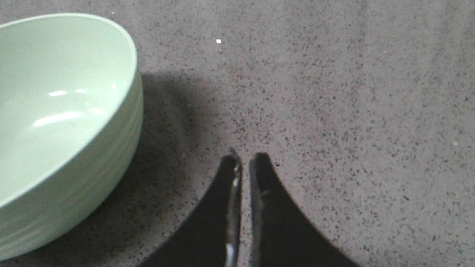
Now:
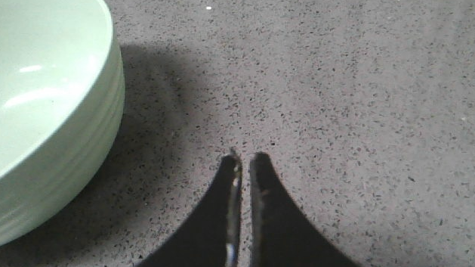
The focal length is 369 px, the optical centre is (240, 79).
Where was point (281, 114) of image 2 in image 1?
[285, 138]
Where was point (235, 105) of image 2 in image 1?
[243, 129]
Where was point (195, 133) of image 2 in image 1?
[205, 154]
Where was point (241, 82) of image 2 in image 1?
[248, 109]
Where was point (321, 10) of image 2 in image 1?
[322, 45]
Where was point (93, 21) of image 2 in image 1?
[116, 51]
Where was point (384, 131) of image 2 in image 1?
[380, 154]
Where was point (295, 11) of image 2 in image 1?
[298, 45]
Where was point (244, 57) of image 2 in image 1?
[251, 86]
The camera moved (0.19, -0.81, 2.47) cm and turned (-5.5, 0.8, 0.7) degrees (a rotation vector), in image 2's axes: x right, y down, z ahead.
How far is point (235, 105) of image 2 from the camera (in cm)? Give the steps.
Match in image 1: (243, 129)
Lens distortion: small
Without the rotation = (243, 129) rotated by (5.5, -0.8, -0.7) degrees = (238, 93)
Disparity in y = 93 − 105 = -12 px
Pixels from centre = 93 − 79 = 14 px
Depth = (focal length × move down − pixels from centre × move ahead) ÷ disparity = (369 × (-0.81) − 14 × 2.47) ÷ (-12) = (-298.89 − 34.58) ÷ (-12) = -333.47 ÷ (-12) = 27.8 cm
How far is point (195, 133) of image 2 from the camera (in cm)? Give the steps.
Match in image 1: (205, 154)
Lens distortion: small
Without the rotation = (205, 154) rotated by (5.5, -0.8, -0.7) degrees = (201, 118)
Disparity in y = 118 − 133 = -15 px
Pixels from centre = 118 − 79 = 39 px
Depth = (focal length × move down − pixels from centre × move ahead) ÷ disparity = (369 × (-0.81) − 39 × 2.47) ÷ (-15) = (-298.89 − 96.33) ÷ (-15) = -395.22 ÷ (-15) = 26.3 cm
